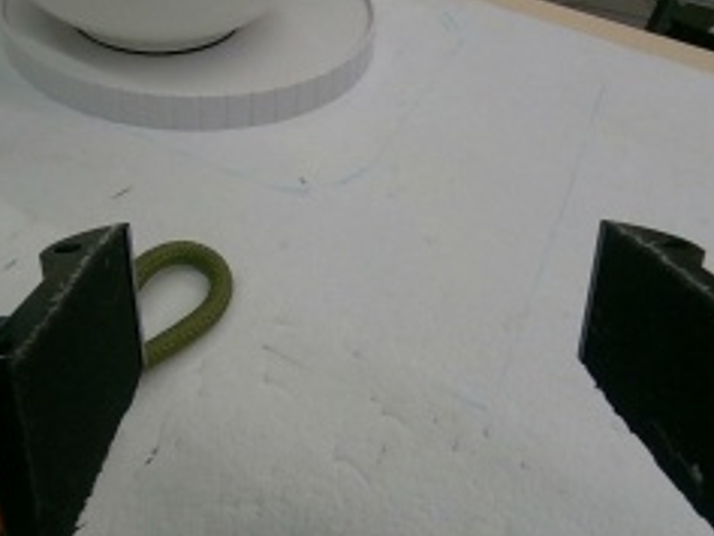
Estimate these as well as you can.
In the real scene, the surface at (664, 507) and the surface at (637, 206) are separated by 0.126 m, point to point.
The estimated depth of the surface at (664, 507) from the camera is 0.170 m.
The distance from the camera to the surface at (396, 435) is 0.174 m.
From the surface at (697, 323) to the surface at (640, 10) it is 2.216 m.
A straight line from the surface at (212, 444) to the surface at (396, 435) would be 0.048 m long.
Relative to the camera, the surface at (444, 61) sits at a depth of 0.319 m.
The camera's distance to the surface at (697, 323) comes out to 0.086 m.
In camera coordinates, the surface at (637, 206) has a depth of 0.258 m.
